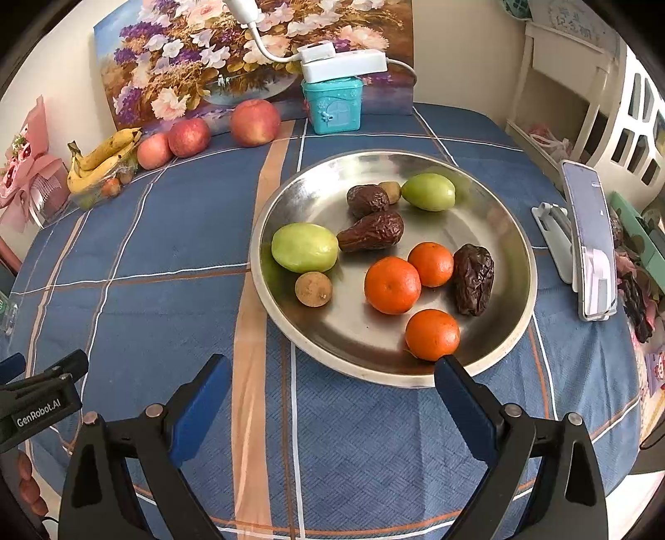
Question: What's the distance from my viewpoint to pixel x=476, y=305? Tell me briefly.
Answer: Somewhere near 159 millimetres.

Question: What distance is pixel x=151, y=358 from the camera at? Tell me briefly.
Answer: Roughly 169 millimetres.

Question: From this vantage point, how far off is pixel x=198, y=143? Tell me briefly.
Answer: Somewhere near 315 millimetres.

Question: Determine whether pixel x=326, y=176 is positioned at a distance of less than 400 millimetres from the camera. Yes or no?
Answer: yes

